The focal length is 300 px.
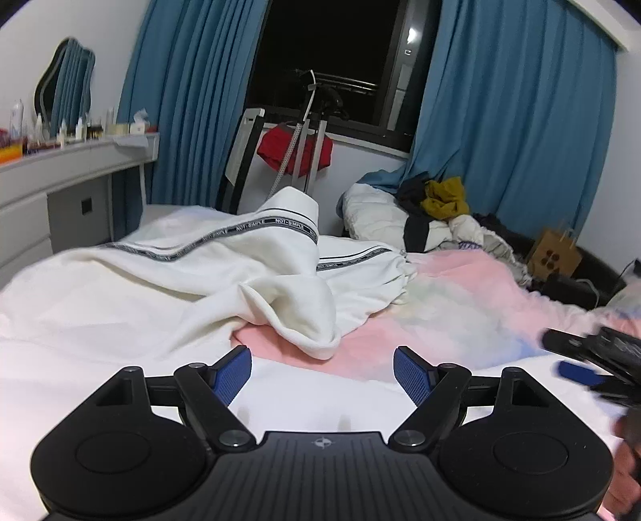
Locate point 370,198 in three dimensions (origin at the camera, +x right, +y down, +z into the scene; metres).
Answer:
(0.213, -0.363, 1.322)

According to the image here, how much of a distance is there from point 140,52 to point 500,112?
90.33 inches

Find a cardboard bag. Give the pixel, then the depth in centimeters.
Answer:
(555, 256), 138.9 centimeters

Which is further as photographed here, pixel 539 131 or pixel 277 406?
pixel 539 131

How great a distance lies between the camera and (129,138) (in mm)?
1169

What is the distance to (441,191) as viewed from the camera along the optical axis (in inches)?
50.12

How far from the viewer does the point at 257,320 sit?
371 millimetres

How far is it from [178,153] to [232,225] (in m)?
1.571

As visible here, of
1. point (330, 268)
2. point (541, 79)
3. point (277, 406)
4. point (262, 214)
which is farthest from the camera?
point (541, 79)

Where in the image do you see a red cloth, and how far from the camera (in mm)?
(297, 148), 1423 mm

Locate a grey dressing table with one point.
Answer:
(60, 168)

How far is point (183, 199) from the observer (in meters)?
1.708

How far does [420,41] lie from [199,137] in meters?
1.475

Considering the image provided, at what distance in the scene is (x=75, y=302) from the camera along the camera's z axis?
308mm

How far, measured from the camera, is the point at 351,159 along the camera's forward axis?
159.9 cm

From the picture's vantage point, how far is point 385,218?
1.220 m

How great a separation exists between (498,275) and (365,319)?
0.399 metres

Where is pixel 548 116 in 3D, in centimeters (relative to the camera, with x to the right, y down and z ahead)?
(139.0, -100.0, 125.1)

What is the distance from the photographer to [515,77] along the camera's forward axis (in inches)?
46.74

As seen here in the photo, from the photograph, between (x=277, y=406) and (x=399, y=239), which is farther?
(x=399, y=239)

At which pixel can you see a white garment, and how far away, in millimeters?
[192,276], 397 millimeters
